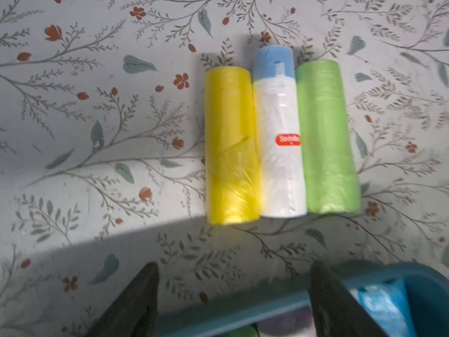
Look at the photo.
To slide the green roll near (330, 171) toward the centre of the photo, which side of it should I push, right or left? Answer: Right.
With x counting up from the image's left edge, would assigning the yellow roll near (231, 157)'s x to the green roll near (330, 171) by mistake give an x that is too large or too small? Answer: Too small.
